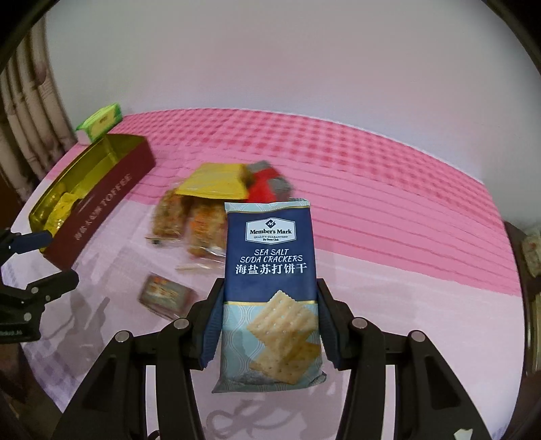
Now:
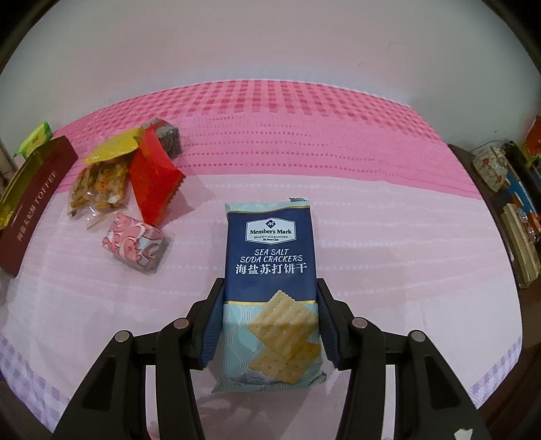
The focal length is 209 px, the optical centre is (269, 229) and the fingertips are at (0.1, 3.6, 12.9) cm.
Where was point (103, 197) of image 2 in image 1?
[201, 242]
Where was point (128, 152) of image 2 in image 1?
[234, 197]
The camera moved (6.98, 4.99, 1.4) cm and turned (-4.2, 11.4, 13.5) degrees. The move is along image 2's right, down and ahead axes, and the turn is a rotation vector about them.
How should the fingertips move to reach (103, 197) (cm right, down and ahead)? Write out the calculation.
In image 1: (201, 242)
Lens distortion: too large to triangulate
Depth ~ 15.9 cm
Right of the camera ~ -16.7 cm
Down from the camera ~ -3.3 cm
Offset = (right, down, depth) - fingertips = (-16.7, -3.3, 15.9) - (0.1, 3.6, 12.9) = (-16.8, -6.9, 3.0) cm
Would closing now pinch that exact spot? no
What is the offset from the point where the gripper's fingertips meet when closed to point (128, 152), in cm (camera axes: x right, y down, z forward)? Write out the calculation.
In image 1: (234, 197)
Lens distortion: too large to triangulate
Depth ~ 17.3 cm
Right of the camera ~ -14.8 cm
Down from the camera ~ -8.2 cm
Offset = (right, down, depth) - fingertips = (-14.8, -8.2, 17.3) - (0.1, 3.6, 12.9) = (-14.9, -11.8, 4.4) cm
Would closing now pinch that exact spot? no
